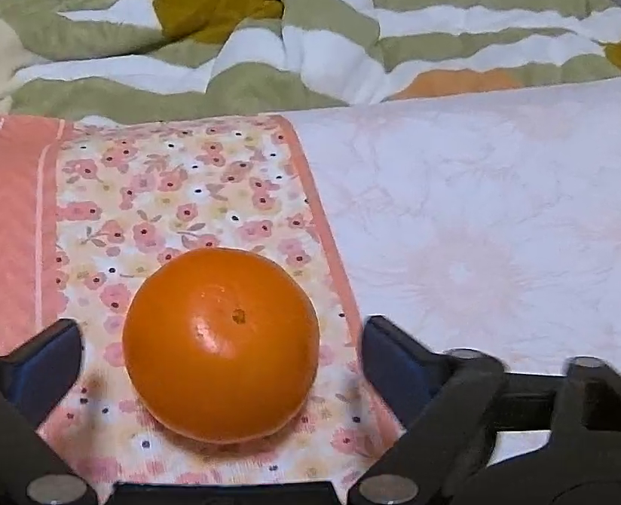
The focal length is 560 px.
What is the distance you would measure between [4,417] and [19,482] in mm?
19

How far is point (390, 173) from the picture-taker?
0.252 metres

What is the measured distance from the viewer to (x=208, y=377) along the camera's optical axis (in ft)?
0.478

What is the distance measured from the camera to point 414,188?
24.9 cm

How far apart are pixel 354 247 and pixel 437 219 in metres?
0.042

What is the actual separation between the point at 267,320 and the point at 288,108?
1.199 feet

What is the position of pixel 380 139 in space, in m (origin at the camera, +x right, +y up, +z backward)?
(0.034, 0.053, -0.264)

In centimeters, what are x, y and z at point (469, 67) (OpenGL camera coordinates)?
(18.6, 20.4, -60.1)

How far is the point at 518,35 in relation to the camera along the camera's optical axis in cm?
65.9

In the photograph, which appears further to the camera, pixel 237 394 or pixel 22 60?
pixel 22 60

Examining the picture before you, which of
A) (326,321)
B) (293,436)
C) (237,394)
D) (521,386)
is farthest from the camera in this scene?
(326,321)

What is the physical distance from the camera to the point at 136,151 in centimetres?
23.7

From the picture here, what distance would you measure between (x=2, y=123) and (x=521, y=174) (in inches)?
10.96

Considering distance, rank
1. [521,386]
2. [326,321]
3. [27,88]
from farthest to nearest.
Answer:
[27,88] > [326,321] > [521,386]

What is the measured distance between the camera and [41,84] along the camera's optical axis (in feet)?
1.657

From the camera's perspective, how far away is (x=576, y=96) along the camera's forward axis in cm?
31.9

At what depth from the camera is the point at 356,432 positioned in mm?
183

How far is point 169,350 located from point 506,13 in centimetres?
75.1

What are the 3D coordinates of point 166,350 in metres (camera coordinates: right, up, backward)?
(-0.038, -0.026, -0.145)

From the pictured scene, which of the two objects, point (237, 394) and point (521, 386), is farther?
point (237, 394)

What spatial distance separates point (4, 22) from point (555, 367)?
59.5 centimetres

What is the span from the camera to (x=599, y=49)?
606 millimetres

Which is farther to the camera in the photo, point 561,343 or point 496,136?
point 496,136
